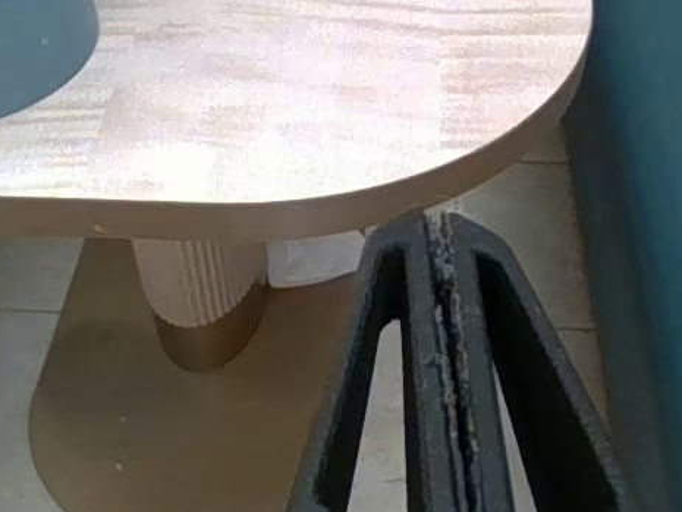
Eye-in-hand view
[request] Which is farther away in this picture, point (550, 9) or point (258, 209)?
[reply] Point (550, 9).
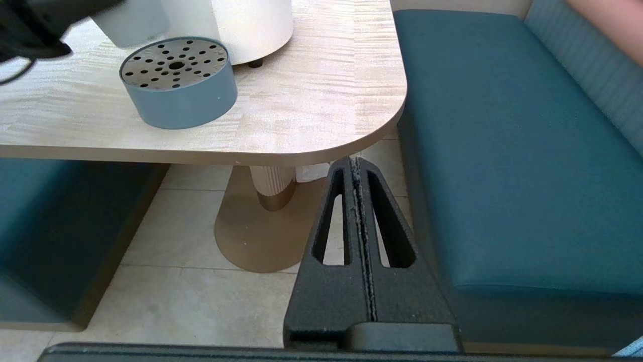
[request] Which is farther away in this picture, point (210, 112) or point (326, 26)?
[reply] Point (326, 26).
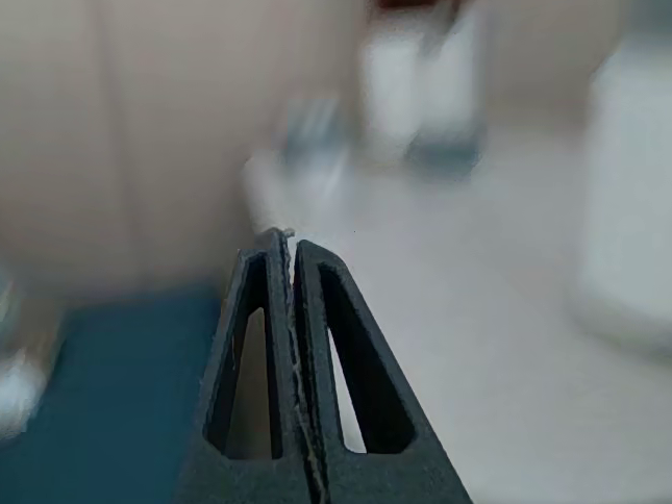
[request] Which is farther away in this picture, point (464, 401) or point (499, 195)?
[reply] Point (499, 195).
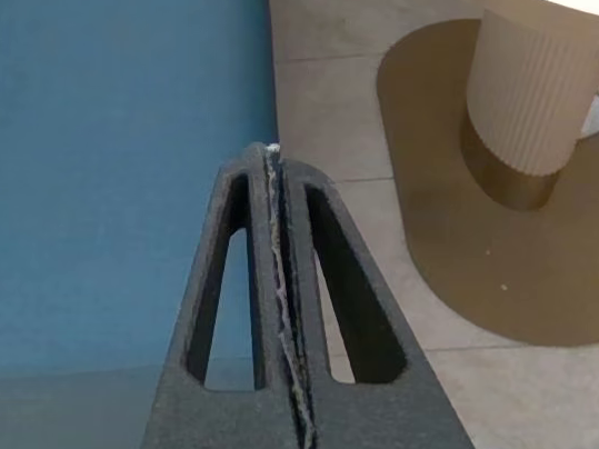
[request] Which is farther away in this picture, point (128, 313) or point (529, 49)?
[reply] Point (529, 49).
